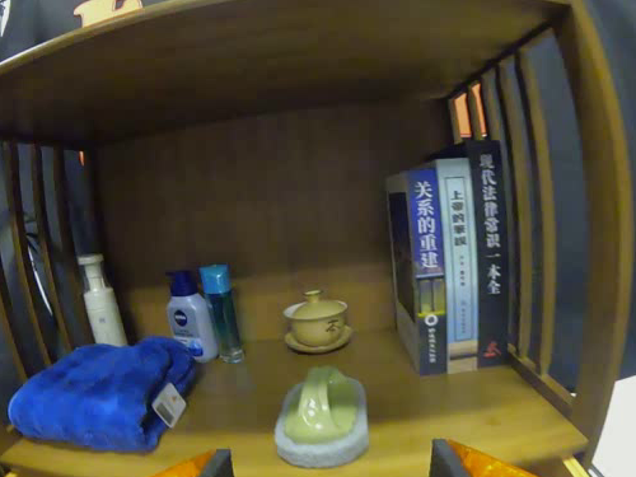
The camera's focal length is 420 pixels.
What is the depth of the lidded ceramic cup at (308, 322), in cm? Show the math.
Real size ≈ 8.5 cm
Opposite edges: (285, 322), (349, 322)
Size in pixels = 349 − 285 = 64 px
Distance from the camera = focal length × real size / size in pixels = 420 × 8.5 / 64 = 55.8 cm
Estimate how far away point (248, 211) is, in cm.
61.1
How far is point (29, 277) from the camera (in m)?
0.408
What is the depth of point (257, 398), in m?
0.446
